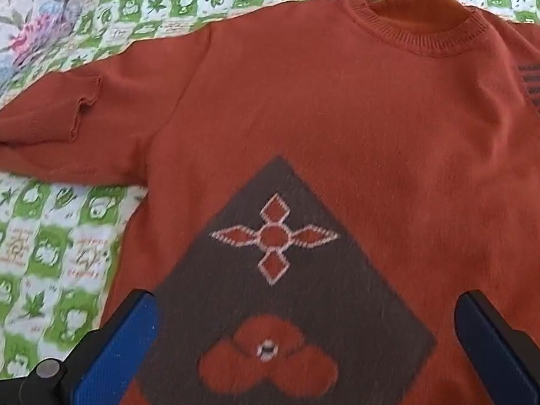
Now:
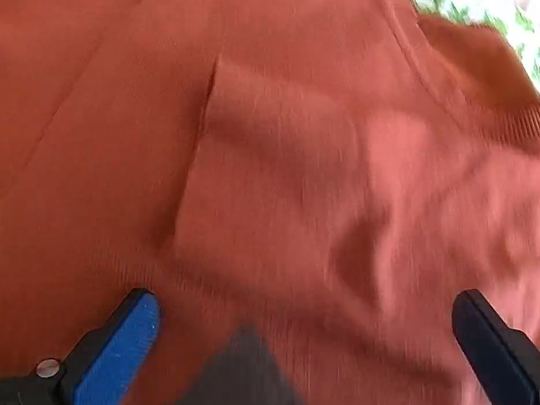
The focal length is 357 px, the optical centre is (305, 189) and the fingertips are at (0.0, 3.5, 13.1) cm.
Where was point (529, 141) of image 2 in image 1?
[472, 41]
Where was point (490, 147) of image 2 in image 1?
[446, 59]
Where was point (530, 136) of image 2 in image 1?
[471, 38]
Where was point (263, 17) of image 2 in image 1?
[272, 39]
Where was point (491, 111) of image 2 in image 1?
[436, 36]
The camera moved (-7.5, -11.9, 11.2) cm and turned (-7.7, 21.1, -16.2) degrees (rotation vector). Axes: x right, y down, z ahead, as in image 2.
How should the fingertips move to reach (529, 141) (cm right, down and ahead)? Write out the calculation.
In image 1: (472, 41)
Lens distortion: large, but it has little effect on this depth
Without the rotation = (472, 41) rotated by (7.7, -21.1, 16.2) degrees = (374, 35)
Parallax in x = 374 - 529 = -155 px
Pixels from centre = 374 - 305 = 69 px
Depth = (focal length * move right - pixels from centre * move ahead) / parallax = (357 * (-7.5) - 69 * 11.2) / (-155) = (-2677.5 - 772.8) / (-155) = -3450.3 / (-155) = 22.3 cm
Right of the camera ≈ 16.4 cm
Down from the camera ≈ -3.5 cm
From the fingertips = (right, down, depth) - fingertips = (16.4, -3.5, 22.3) - (0.0, 3.5, 13.1) = (16.4, -7.0, 9.2) cm
Between the fingers? no
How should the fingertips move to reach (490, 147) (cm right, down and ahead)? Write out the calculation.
In image 1: (446, 59)
Lens distortion: large, but it has little effect on this depth
Without the rotation = (446, 59) rotated by (7.7, -21.1, 16.2) degrees = (348, 42)
Parallax in x = 348 - 490 = -142 px
Pixels from centre = 348 - 305 = 43 px
Depth = (focal length * move right - pixels from centre * move ahead) / parallax = (357 * (-7.5) - 43 * 11.2) / (-142) = (-2677.5 - 481.6) / (-142) = -3159.1 / (-142) = 22.2 cm
Right of the camera ≈ 12.7 cm
Down from the camera ≈ -2.9 cm
From the fingertips = (right, down, depth) - fingertips = (12.7, -2.9, 22.2) - (0.0, 3.5, 13.1) = (12.7, -6.4, 9.1) cm
Between the fingers? no
